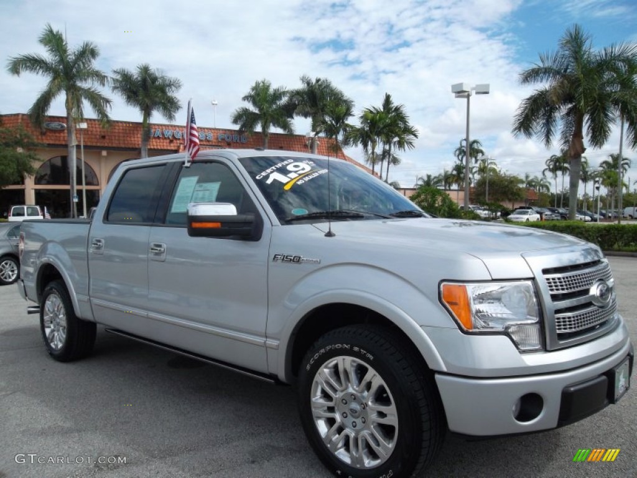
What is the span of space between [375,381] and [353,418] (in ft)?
0.91

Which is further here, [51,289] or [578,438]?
[51,289]

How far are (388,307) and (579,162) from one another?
23.6m

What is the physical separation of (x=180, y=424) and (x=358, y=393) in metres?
1.60

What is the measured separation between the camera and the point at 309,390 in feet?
9.64

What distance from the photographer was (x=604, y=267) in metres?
2.98

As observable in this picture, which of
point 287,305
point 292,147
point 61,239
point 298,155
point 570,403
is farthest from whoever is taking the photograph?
point 292,147

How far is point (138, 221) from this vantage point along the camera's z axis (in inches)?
172

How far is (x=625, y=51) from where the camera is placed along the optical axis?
69.3 ft

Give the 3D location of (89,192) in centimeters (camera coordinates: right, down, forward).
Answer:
(-1633, -335, 3775)

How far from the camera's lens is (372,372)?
2.67 metres

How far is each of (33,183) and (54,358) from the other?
34.1 metres

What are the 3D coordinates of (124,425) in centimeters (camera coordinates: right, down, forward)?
(-135, 130, 369)

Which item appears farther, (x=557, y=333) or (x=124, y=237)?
(x=124, y=237)

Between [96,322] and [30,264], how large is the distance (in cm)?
143

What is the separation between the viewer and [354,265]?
2826 mm

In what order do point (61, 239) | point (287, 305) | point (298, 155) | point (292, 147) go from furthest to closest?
point (292, 147), point (61, 239), point (298, 155), point (287, 305)

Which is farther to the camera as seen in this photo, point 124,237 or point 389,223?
point 124,237

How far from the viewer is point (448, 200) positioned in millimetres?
17781

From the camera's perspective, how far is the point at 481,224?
11.3 ft

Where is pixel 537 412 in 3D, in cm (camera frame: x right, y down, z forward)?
(101, 80, 244)

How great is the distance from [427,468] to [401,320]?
34.1 inches

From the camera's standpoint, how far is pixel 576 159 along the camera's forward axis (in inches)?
910
